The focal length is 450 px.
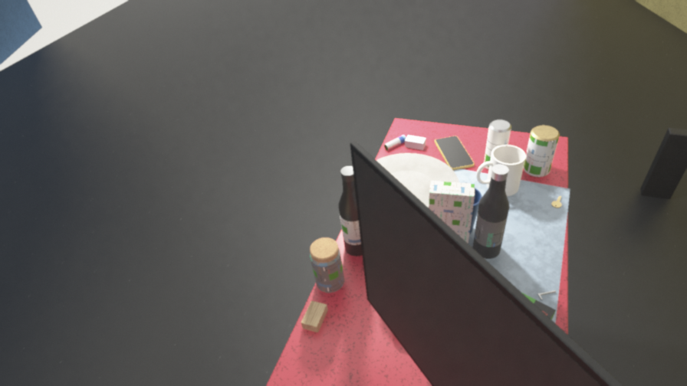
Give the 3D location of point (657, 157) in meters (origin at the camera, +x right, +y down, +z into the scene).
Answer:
(1.481, -0.168, 2.113)

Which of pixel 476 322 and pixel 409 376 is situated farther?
pixel 409 376

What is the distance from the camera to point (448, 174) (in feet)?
3.880

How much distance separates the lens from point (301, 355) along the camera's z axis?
2.826ft

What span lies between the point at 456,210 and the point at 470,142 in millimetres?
445

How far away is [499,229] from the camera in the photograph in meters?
0.924

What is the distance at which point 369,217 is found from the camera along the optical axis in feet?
1.992

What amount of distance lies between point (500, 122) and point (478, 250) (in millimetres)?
356

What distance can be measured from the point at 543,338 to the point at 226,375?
1646mm

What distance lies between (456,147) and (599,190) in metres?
1.442

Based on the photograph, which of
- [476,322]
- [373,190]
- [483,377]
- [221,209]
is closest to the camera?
[476,322]

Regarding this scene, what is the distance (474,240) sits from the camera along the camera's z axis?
0.991 metres

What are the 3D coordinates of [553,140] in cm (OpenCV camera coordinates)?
(50.7, -12.7, 108.4)

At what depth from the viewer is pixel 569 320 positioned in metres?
1.793

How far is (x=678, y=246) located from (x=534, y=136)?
56.02 inches

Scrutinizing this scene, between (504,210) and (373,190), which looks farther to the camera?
(504,210)

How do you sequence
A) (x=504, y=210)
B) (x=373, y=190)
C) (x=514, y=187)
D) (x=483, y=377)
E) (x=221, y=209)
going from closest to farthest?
(x=483, y=377), (x=373, y=190), (x=504, y=210), (x=514, y=187), (x=221, y=209)

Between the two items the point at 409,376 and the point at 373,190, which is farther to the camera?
the point at 409,376

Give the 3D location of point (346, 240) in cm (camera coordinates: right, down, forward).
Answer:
(0.6, 10.8, 100.8)

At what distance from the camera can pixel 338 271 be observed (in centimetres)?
92.5

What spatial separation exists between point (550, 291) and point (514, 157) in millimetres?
360

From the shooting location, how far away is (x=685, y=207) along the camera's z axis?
2.166 metres

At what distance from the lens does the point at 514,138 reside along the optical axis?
1.297 meters
